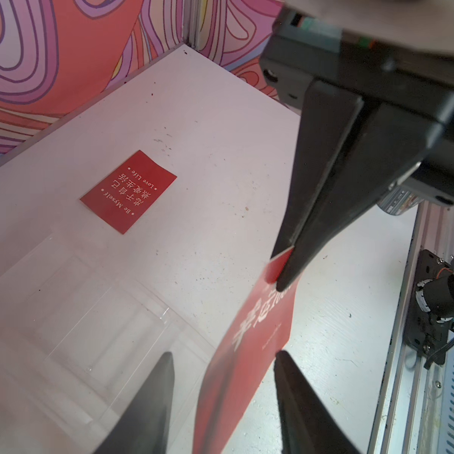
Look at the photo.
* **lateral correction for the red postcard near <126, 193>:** Left
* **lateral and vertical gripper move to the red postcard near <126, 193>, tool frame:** 18 centimetres to the left and 7 centimetres down
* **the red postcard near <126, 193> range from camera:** 46 centimetres
